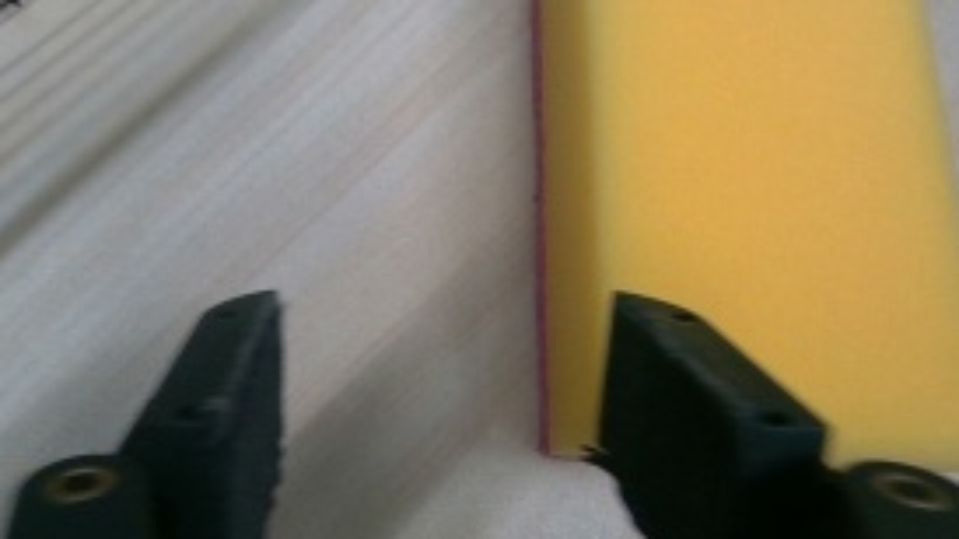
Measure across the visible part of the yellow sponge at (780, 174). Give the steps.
Physical span ≈ 7.2 cm
Endpoints: (543, 178), (949, 172)
Span in pixels = sqrt((949 - 543)^2 + (178 - 172)^2) = 406 px
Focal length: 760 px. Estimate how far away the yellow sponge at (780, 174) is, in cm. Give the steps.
Depth = focal length * physical span / span in pixels = 760 * 7.2 / 406 = 13.5 cm
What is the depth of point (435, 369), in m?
0.144
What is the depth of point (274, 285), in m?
0.144
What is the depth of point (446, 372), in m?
0.145
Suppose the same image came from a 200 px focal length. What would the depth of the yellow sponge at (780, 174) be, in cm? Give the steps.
Depth = focal length * physical span / span in pixels = 200 * 7.2 / 406 = 3.5 cm
